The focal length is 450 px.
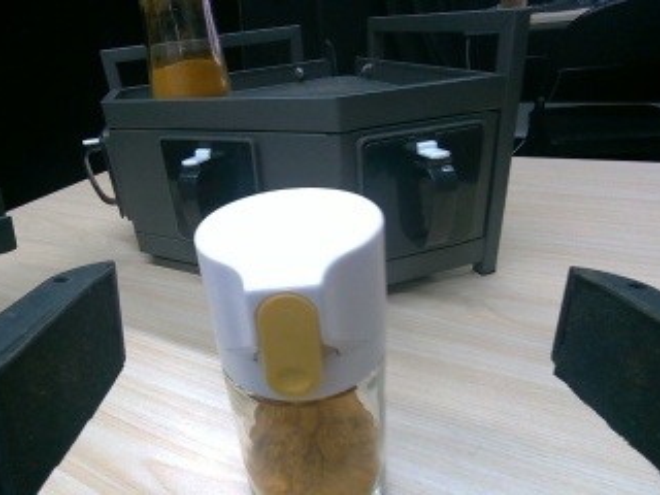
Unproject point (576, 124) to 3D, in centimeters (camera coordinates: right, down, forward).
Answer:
(79.8, -40.0, 152.1)

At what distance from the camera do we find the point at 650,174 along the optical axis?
55.3cm

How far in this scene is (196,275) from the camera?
1.263 ft

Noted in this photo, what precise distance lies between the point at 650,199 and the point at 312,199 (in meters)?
0.465

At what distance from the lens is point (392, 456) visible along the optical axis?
0.701 ft

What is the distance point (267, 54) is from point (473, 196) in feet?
5.713

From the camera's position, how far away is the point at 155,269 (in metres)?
0.401

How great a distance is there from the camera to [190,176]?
27.3cm

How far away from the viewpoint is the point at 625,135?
4.580 ft

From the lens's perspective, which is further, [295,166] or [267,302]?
[295,166]

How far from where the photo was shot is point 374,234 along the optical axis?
13.1cm

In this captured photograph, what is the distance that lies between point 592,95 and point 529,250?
5.951 feet

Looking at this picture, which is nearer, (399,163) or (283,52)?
(399,163)

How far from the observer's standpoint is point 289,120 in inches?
10.70

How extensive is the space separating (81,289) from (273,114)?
22.0cm

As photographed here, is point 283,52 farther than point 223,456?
Yes

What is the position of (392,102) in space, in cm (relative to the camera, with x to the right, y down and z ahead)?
(3.7, -8.6, 27.0)

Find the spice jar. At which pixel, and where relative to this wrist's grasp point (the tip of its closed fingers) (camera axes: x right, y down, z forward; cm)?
[295, 341], offset (-0.9, 1.8, 0.3)
